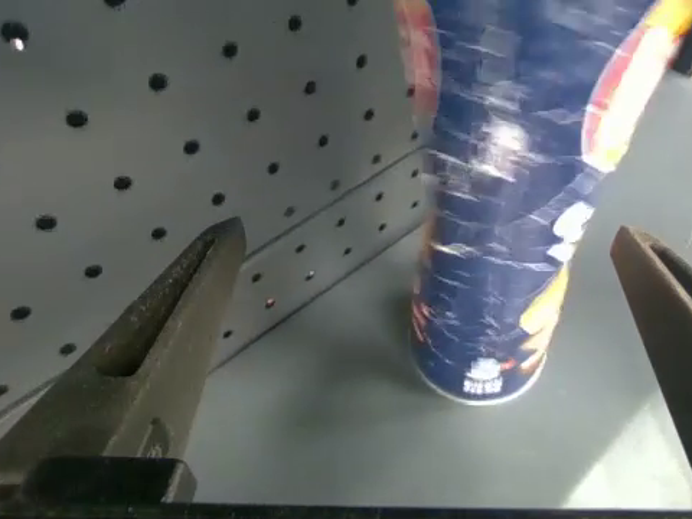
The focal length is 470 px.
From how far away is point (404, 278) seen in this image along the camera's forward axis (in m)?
0.26

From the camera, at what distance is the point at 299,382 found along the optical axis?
0.23 metres

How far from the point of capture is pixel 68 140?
0.14m

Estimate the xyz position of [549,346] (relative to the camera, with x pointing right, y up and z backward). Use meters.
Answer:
(0.101, -0.043, -0.230)

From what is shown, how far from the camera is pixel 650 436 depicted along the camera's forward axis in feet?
0.65

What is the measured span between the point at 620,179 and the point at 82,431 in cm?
32.4

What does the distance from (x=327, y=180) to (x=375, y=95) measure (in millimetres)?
41

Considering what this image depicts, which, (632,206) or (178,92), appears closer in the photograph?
(178,92)

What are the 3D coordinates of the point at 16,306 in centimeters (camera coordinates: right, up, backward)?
(-10.1, -1.4, -15.6)

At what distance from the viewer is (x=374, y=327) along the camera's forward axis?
0.800ft

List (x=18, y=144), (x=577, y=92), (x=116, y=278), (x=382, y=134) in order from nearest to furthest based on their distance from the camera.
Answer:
1. (x=577, y=92)
2. (x=18, y=144)
3. (x=116, y=278)
4. (x=382, y=134)

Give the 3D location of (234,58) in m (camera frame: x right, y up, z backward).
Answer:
(-0.035, 0.063, -0.153)

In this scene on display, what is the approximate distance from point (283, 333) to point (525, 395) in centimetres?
12.2

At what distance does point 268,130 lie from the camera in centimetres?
17.7

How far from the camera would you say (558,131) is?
0.10m

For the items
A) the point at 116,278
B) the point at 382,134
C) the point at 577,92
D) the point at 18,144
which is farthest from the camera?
the point at 382,134

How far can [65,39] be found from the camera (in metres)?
0.12

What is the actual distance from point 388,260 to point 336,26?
0.429 feet

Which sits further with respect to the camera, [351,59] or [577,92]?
[351,59]

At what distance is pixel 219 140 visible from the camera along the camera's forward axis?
0.546 ft

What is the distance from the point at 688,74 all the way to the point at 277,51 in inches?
14.54

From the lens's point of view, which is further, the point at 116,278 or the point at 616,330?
the point at 616,330

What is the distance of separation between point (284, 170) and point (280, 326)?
90mm
